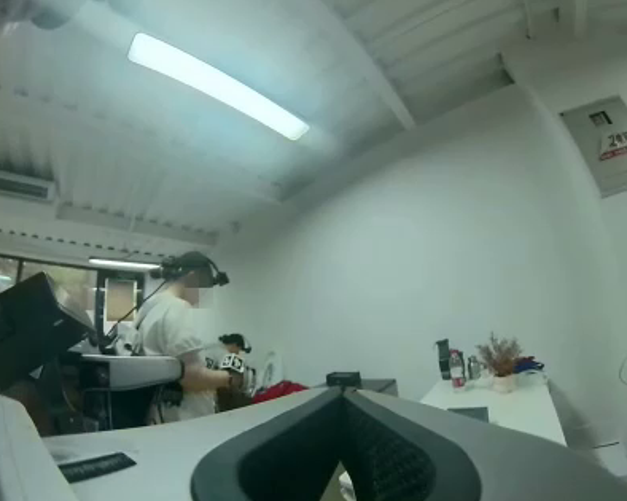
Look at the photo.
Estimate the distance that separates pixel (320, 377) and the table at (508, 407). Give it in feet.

~6.3 feet

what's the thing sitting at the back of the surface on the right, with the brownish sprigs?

it's a plant or dried flower arrangement in a small pot.

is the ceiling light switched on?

yes, it's on

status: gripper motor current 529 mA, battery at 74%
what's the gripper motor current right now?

the gripper motor current is 529 mA.

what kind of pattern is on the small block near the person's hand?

black and white squarish markings

